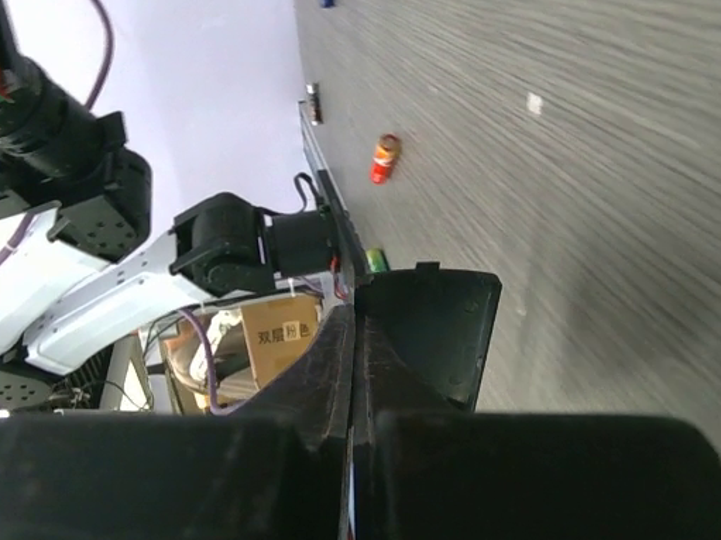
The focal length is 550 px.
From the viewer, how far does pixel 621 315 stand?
0.382 feet

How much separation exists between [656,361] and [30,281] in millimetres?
473

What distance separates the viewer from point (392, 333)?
13.7cm

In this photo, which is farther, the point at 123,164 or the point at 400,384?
the point at 123,164

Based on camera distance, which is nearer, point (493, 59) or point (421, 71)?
point (493, 59)

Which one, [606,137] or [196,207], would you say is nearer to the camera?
[606,137]

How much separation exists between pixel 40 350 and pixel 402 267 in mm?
381

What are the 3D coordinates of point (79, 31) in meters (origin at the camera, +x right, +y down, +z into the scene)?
(-0.346, -0.294, 0.669)

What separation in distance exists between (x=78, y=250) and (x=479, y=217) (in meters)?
0.354

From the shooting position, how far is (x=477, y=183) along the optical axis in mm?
184

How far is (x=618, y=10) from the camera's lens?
0.100 m

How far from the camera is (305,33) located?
577 mm

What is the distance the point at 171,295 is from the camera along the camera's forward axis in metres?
0.505

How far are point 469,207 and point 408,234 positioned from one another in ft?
0.315

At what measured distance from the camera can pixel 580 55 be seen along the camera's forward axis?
0.373 feet

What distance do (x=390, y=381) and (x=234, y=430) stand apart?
61 millimetres

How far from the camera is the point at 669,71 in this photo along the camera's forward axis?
90 mm

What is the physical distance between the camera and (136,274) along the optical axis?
49.8 cm

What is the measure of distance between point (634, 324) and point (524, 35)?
75 millimetres

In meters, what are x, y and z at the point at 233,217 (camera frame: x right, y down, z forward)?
(-0.114, -0.047, 0.498)

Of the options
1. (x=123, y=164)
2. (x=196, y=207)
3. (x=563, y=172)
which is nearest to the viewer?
(x=563, y=172)

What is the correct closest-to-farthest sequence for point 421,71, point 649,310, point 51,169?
point 649,310, point 421,71, point 51,169

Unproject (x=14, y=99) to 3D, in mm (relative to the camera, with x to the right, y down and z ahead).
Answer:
(-196, -97, 308)
